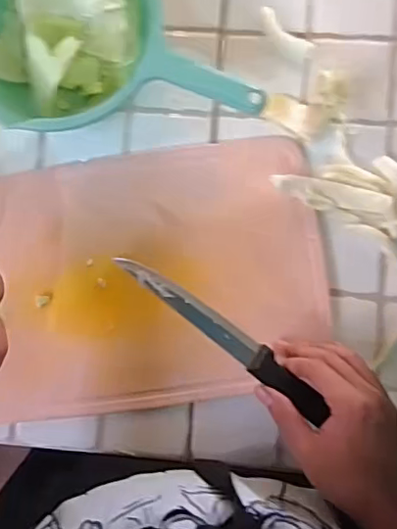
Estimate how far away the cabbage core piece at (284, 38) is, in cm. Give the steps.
Edge pixels: (260, 10), (311, 55)
Real size across the line of sight ≈ 6.5 cm
Size in the image = √((311 - 260)² + (55 - 10)²) = 68 px
Focal length ≈ 560 px
Depth = focal length × real size / size in the image = 560 × 6.5 / 68 = 53.5 cm
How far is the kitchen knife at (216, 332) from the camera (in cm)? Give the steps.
Edge pixels: (122, 257), (324, 423)
Real size across the line of sight ≈ 21.4 cm
Size in the image = √((324 - 122)² + (423 - 257)²) = 261 px
Depth = focal length × real size / size in the image = 560 × 21.4 / 261 = 45.9 cm
